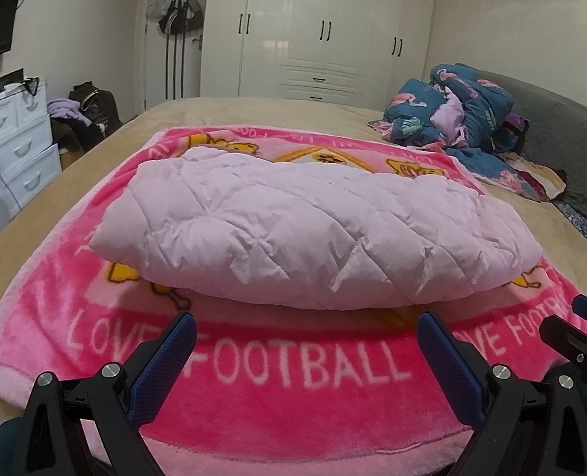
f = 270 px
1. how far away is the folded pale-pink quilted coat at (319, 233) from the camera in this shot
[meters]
Approximately 0.250 metres.
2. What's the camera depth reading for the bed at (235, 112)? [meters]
It's 1.182 metres away.
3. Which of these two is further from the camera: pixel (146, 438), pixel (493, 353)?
Pixel (493, 353), I'd say.
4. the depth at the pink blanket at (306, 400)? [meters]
About 0.212 metres from the camera.
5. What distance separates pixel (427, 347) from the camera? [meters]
Depth: 0.097 metres.
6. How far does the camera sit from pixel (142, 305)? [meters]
Estimated at 0.267 metres.
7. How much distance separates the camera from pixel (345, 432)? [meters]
0.189 metres or so.
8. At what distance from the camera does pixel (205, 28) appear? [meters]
Somewhere near 1.923 metres.
